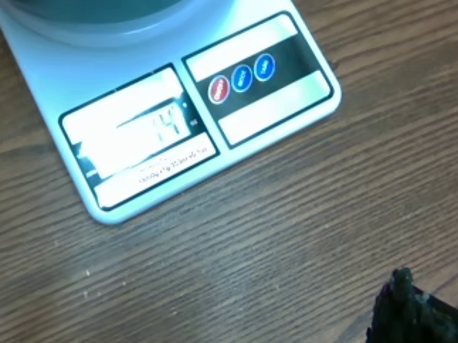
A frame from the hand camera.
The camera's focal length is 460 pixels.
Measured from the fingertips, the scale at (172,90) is 0.16 meters away.
